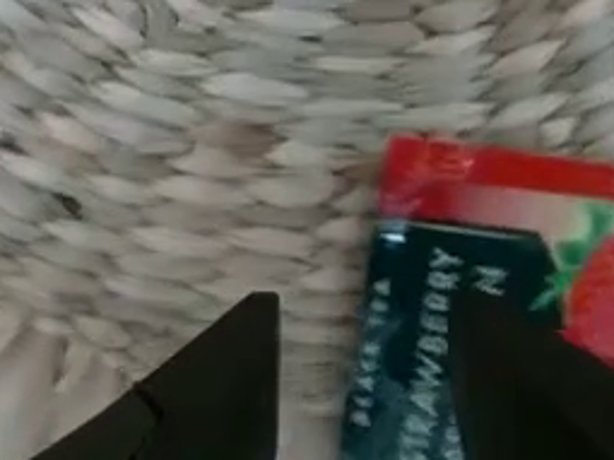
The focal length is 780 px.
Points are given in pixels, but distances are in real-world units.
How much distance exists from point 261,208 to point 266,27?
28mm

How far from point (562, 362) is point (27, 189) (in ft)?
0.28

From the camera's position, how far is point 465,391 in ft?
0.33

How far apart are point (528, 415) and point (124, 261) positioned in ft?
0.23

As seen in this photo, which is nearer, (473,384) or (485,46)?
(473,384)

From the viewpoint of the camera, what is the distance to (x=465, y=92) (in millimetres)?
122

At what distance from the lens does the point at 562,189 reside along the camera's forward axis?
124 millimetres

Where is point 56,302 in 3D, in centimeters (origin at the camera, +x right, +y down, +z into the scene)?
(-4.1, 1.2, 12.7)

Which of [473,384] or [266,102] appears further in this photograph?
[266,102]

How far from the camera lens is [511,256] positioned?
12.5 centimetres

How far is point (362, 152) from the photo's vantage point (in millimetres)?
123

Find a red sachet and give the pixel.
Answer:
(583,331)

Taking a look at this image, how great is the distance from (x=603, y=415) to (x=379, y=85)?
66 mm

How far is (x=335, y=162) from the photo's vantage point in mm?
123

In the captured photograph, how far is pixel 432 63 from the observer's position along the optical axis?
0.12 meters

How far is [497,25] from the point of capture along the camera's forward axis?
0.12m

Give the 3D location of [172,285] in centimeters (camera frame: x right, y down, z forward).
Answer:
(-2.2, 0.9, 12.7)
